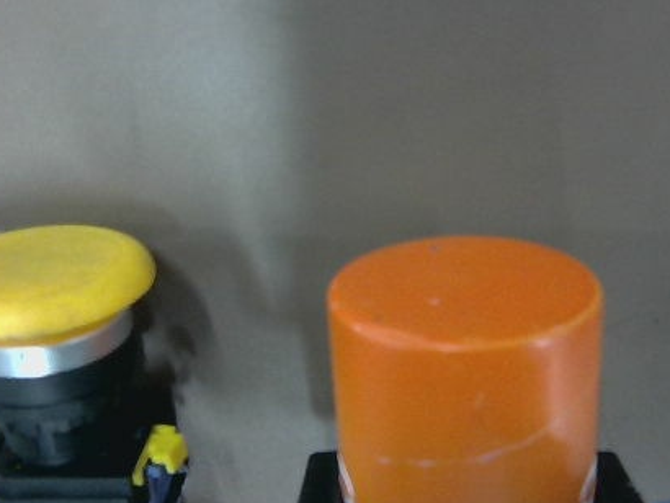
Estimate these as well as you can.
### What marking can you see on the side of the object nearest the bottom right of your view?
A pale, curved scuff line

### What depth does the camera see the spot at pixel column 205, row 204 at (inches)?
~6.2 inches

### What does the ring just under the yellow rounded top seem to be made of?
Shiny silver metal

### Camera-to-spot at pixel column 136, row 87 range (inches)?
~5.9 inches

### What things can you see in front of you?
I can see an orange cylinder, a yellow mushroom-shaped button on a black base, a small yellow-tipped part and dark gripper parts against a grey surface.

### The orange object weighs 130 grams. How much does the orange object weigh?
The orange object weighs 130 grams.

